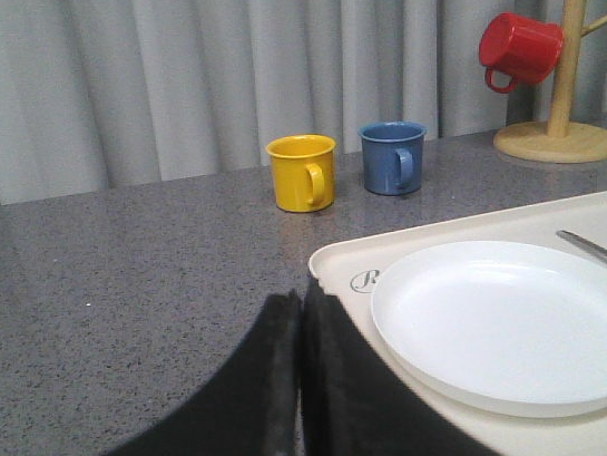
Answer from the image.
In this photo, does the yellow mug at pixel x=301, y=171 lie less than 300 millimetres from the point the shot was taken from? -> No
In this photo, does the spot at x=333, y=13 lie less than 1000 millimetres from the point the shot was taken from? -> Yes
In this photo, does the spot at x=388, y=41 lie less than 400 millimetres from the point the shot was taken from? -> No
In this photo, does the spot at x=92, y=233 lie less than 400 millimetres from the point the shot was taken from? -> No
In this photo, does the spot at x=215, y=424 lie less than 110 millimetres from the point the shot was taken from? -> Yes
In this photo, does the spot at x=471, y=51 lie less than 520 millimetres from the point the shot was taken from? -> No
